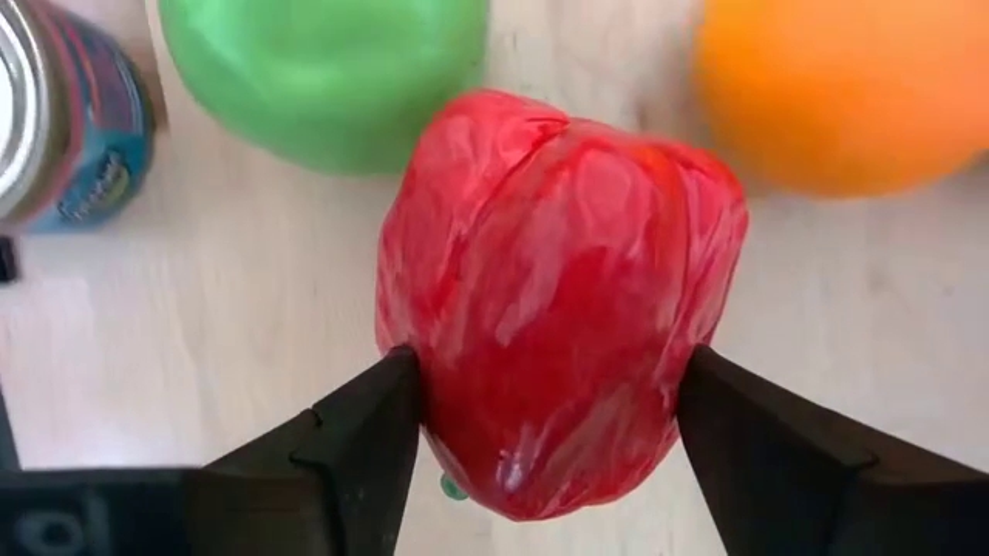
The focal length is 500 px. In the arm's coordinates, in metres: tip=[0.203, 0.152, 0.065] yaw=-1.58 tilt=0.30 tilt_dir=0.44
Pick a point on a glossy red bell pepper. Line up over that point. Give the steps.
Glossy red bell pepper: at (558, 294)
Where the gripper would land: (546, 366)
Offset right in the image: about 0.003 m
Offset up in the image: about 0.019 m
Image right, in the arm's axes = (cos(yaw), sin(yaw)) = (cos(-1.58), sin(-1.58)) = (-0.009, -1.000)
Image up, in the arm's axes = (-sin(yaw), cos(yaw)) = (1.000, -0.009)
Move = offset right * image right + offset up * image up = 0.003 * (-0.009, -1.000) + 0.019 * (1.000, -0.009) = (0.019, -0.003) m
Goal = tip + move = (0.203, 0.152) + (0.019, -0.003) = (0.222, 0.149) m
Distance to move = sqrt(0.019^2 + (-0.003)^2) = 0.019 m
Lined up before the move (within 0.02 m)? 0.019 < 0.02, so yes
